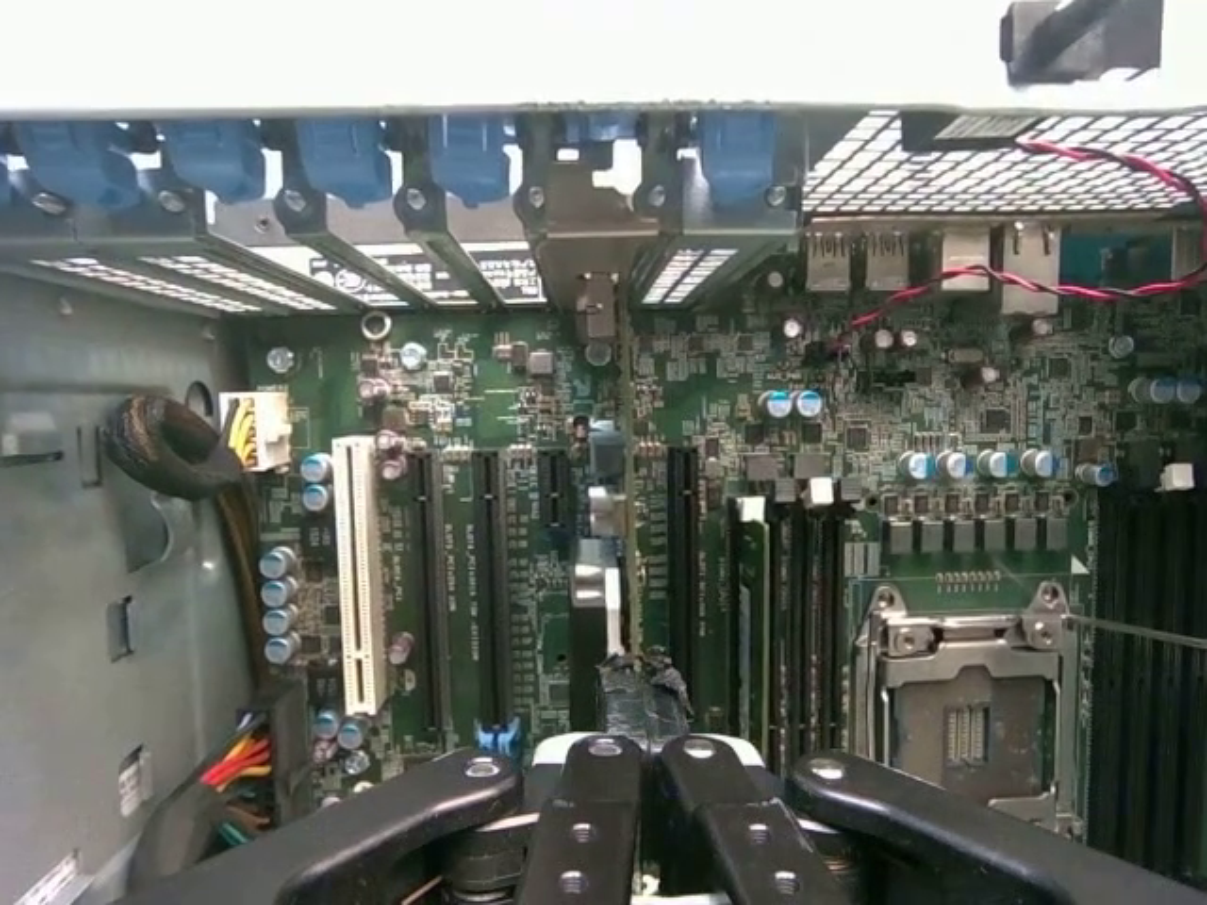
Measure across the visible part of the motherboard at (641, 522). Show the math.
Physical size ≈ 27.2 cm
Endpoints: (263, 507), (1093, 542)
Size in the image = √((1093 - 263)² + (542 - 507)²) = 831 px
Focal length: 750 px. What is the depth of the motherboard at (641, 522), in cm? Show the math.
Depth = focal length · physical size / size in the image = 750 · 27.2 / 831 = 24.5 cm
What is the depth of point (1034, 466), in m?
0.24
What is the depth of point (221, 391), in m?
0.23
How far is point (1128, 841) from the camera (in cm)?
25.1
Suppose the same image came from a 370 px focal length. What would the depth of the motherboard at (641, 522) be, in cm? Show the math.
Depth = focal length · physical size / size in the image = 370 · 27.2 / 831 = 12.1 cm
